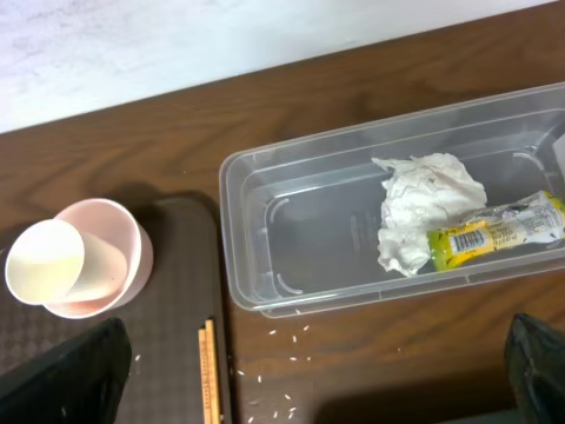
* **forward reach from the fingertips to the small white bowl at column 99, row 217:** 0.287 m
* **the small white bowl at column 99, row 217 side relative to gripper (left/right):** Left
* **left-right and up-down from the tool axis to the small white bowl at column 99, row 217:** Left by 0.223 m; down by 0.101 m
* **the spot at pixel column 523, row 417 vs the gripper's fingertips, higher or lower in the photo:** Lower
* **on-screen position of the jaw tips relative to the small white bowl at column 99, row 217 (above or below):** Below
